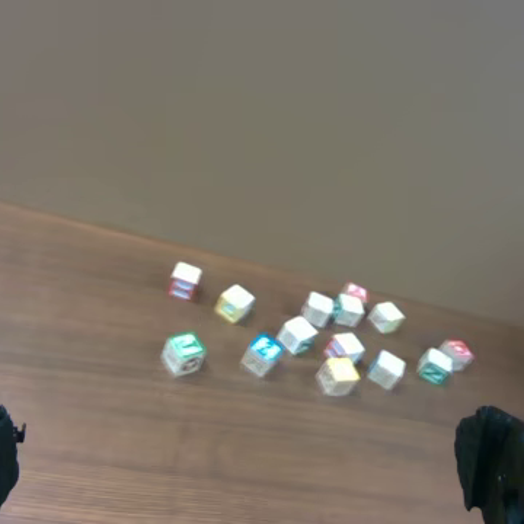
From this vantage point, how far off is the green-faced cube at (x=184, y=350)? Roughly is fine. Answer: About 48 centimeters.
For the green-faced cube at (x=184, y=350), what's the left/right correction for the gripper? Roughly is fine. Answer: Left: 6 centimeters.
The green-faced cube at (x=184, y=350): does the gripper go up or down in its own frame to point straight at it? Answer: Down.
